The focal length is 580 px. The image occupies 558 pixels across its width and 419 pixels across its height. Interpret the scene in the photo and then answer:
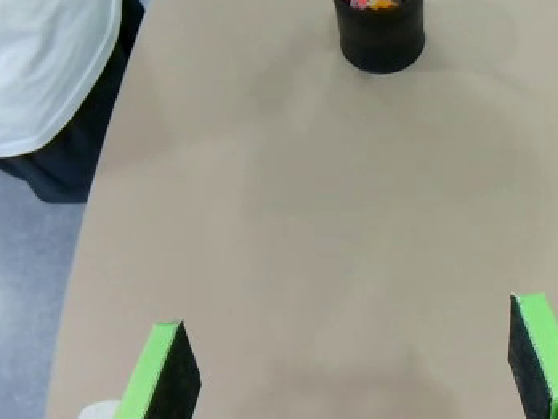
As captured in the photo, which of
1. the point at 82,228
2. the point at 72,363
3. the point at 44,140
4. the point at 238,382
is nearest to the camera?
the point at 238,382

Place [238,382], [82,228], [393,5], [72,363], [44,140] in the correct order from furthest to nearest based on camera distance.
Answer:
[44,140], [82,228], [72,363], [238,382], [393,5]

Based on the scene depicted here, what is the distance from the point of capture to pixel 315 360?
0.46 meters

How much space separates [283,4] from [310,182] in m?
0.20

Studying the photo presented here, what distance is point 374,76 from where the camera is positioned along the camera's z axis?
525 millimetres

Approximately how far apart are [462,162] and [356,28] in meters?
0.15

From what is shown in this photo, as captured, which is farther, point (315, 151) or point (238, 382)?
point (315, 151)

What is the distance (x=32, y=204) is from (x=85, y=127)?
104.2 centimetres

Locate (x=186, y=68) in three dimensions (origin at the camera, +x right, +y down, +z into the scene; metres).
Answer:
(-0.094, -0.140, 0.569)

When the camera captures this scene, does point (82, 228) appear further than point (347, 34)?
Yes

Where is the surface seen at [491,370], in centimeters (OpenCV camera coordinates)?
(16.5, 13.0, 42.9)

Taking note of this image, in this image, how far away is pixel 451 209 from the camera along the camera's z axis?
0.47 meters

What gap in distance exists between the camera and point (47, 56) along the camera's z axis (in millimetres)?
638

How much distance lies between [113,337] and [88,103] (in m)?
0.37

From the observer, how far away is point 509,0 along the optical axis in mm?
520

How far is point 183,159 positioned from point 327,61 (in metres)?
0.17

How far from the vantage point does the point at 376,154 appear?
502mm

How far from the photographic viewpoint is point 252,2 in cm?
57.9

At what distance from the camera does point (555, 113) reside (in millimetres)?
477

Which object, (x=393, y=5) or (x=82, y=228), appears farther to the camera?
(x=82, y=228)

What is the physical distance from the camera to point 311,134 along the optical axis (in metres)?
0.52

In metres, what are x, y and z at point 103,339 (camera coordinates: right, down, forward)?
(-0.159, 0.118, 0.503)

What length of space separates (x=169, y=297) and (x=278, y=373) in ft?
0.38
